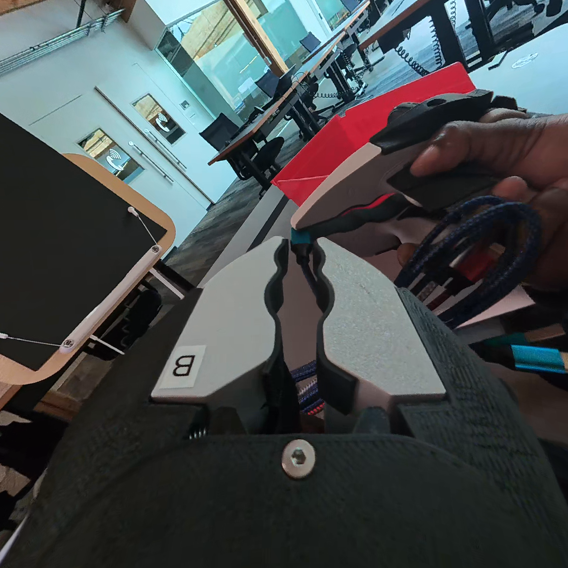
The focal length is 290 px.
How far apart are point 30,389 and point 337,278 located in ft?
6.07

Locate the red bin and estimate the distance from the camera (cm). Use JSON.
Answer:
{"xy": [359, 131], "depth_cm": 55.0}

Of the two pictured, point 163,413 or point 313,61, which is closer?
point 163,413

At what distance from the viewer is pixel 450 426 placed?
0.188 ft

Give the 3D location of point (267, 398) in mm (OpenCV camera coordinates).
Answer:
(-3, 24, 63)

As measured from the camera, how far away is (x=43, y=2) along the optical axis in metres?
3.78

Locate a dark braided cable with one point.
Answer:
(309, 277)

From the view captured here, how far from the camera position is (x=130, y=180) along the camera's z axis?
4.50m

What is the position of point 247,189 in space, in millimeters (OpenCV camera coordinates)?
(-551, -1526, 4460)

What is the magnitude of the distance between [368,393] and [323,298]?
0.05 meters

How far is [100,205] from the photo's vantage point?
0.52 meters

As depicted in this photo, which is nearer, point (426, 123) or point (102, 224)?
point (426, 123)

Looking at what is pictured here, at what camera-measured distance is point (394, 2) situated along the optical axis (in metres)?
1.63

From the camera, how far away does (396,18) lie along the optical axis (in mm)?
1277

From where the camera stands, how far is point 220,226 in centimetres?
401.5

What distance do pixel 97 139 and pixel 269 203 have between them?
15.598 ft

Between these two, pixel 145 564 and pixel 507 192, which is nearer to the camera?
pixel 145 564

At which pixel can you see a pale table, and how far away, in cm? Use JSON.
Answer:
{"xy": [256, 227], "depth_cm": 77.2}

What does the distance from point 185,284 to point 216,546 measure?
2.28 m

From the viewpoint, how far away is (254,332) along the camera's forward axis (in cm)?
8.6
